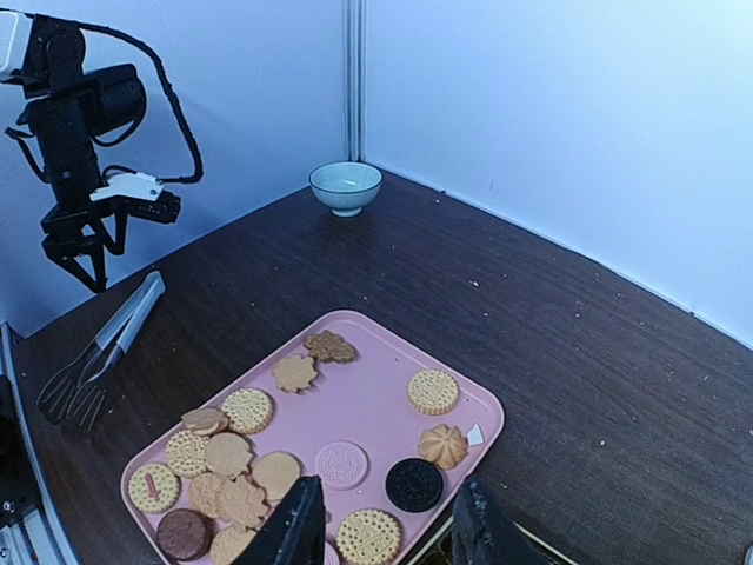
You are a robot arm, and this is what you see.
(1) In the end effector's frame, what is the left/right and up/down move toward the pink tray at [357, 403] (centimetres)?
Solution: left 2.6 centimetres, down 16.2 centimetres
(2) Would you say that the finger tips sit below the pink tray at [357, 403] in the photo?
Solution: yes
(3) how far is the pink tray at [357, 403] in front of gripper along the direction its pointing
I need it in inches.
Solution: 8.7 inches
